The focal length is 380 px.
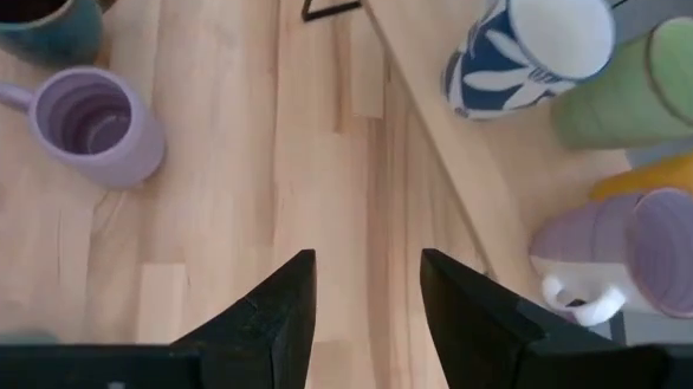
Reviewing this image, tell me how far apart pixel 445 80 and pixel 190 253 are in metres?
0.309

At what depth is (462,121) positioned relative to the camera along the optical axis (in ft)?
1.152

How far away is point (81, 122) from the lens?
1.187ft

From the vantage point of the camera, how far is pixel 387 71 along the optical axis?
506mm

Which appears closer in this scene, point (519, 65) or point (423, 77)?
point (519, 65)

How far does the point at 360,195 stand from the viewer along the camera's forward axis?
18.36 inches

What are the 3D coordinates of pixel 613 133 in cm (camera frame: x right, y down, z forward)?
(22.3, -5.1, 32.3)

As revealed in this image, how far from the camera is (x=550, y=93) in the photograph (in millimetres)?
277

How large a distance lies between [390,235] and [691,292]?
27.4cm

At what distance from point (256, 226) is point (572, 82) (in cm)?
32.4

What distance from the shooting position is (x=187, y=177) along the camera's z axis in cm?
41.5

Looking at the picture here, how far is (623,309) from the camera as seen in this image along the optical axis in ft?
0.854

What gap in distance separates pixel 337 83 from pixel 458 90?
19.7 centimetres

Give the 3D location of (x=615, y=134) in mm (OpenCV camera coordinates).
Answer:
(224, -50, 322)

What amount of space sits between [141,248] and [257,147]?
165mm

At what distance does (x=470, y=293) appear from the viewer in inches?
3.05

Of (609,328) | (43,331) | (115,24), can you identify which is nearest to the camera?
(43,331)

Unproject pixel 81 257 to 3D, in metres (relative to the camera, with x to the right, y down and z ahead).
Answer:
(-0.267, 0.063, 0.374)

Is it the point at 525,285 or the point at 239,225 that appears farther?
the point at 239,225

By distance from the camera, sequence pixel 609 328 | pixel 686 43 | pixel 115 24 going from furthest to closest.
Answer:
1. pixel 609 328
2. pixel 115 24
3. pixel 686 43

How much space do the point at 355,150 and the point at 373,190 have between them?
5.4 cm

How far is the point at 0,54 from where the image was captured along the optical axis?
38.7 cm

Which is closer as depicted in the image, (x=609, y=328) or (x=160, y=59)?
(x=160, y=59)
